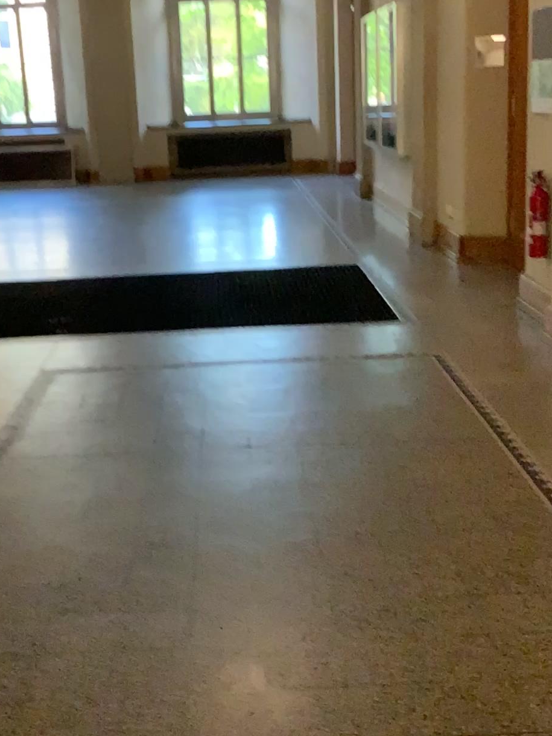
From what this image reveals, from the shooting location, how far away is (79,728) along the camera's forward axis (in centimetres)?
232

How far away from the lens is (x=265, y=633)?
8.82ft

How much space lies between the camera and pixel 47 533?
3.28 metres

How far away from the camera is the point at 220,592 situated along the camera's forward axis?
2896 millimetres

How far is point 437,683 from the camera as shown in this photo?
8.08ft

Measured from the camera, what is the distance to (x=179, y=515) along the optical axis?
340 cm

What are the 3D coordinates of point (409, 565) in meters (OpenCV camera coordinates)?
(0.40, 0.59, 3.02)

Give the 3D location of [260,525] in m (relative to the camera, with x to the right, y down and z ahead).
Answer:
(-0.05, 0.52, 3.32)

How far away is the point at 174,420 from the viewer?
14.2 ft

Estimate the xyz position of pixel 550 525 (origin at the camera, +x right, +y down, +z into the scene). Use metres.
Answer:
(0.89, 0.50, 3.25)

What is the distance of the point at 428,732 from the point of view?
2.29 metres

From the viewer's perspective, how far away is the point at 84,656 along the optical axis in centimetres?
260
